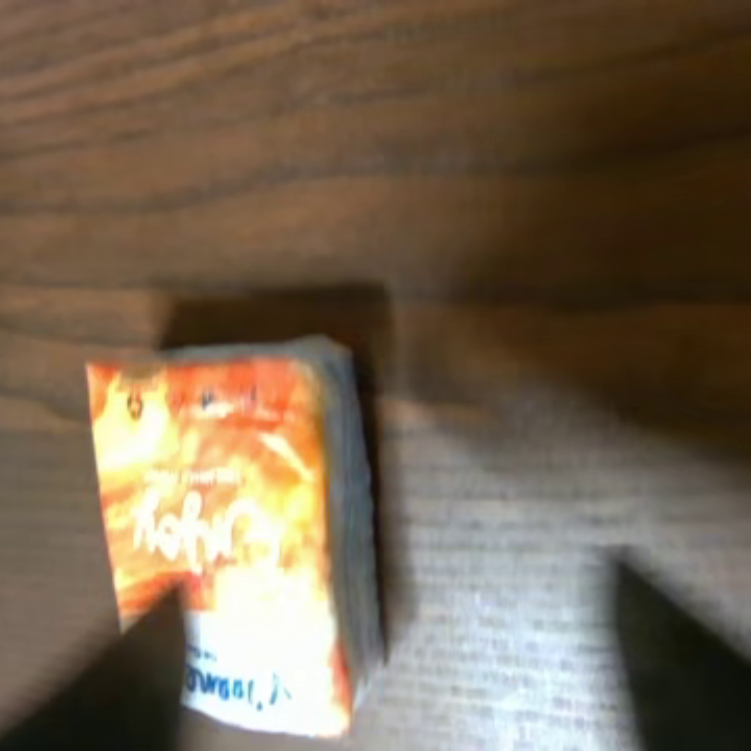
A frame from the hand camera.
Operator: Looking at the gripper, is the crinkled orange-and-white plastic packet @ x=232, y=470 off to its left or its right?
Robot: Left.
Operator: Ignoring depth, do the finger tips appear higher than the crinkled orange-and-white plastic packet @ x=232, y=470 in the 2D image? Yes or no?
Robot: No.
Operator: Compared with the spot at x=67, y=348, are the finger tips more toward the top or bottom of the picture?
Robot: Bottom.
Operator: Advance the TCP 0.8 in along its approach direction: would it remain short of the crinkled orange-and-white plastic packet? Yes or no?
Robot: Yes.
